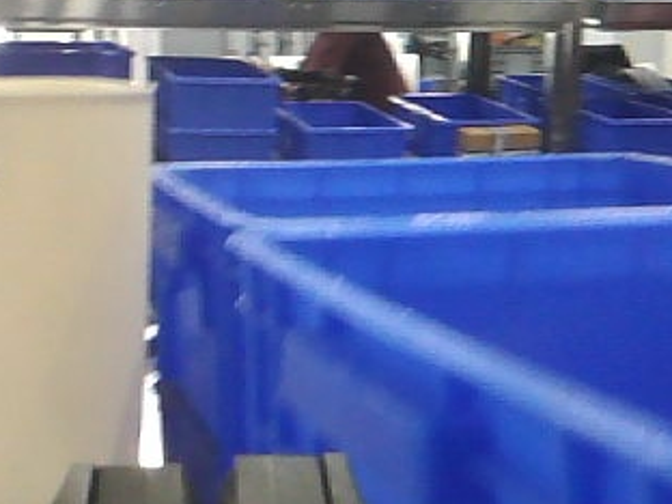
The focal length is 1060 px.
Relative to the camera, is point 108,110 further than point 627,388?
No

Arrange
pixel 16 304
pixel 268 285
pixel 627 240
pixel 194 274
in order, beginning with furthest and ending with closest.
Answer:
pixel 194 274
pixel 627 240
pixel 16 304
pixel 268 285

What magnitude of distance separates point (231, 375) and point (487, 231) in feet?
0.489

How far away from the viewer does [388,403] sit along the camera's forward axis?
0.980 ft

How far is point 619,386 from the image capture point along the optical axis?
0.536 meters

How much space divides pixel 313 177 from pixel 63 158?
0.369m

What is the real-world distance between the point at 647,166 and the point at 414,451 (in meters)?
0.654

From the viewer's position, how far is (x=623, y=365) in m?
0.535

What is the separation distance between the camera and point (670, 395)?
1.801 feet

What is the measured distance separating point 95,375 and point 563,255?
0.748ft

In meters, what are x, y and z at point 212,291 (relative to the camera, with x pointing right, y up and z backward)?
(-0.067, -0.022, -0.577)

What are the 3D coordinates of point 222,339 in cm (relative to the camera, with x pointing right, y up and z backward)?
(-6.0, -4.7, -56.2)

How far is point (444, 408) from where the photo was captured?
277mm

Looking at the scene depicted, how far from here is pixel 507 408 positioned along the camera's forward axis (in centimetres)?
25.2

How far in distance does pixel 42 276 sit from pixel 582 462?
0.317m

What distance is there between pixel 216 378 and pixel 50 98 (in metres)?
0.195

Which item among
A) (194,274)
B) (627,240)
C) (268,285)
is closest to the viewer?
(268,285)

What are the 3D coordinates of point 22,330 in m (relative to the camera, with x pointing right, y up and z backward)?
(-0.146, -0.037, -0.484)

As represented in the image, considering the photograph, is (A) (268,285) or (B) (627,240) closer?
(A) (268,285)

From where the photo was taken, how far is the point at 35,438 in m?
0.499

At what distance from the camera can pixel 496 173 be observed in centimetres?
88.3

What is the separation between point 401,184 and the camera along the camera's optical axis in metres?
0.855

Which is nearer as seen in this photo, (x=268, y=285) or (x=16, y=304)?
(x=268, y=285)
